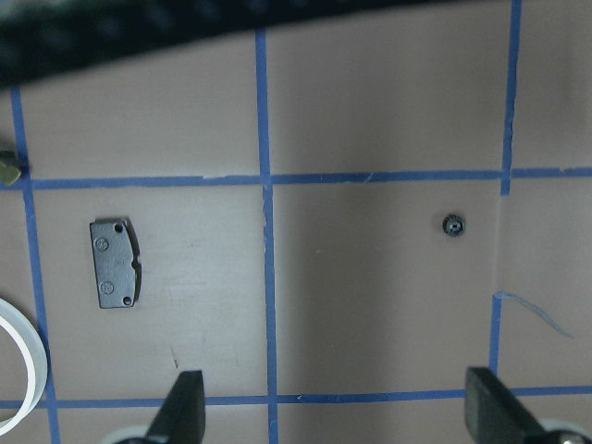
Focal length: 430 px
**Question:** pointing at the small dark toothed bearing gear at column 453, row 224: required horizontal and vertical move
**Answer:** 14.4 cm to the right; 2.5 cm up

**Question:** How far is it, along the gripper's heading, from the fingertips to the small dark toothed bearing gear at column 453, row 224?
**Answer:** 28.4 cm

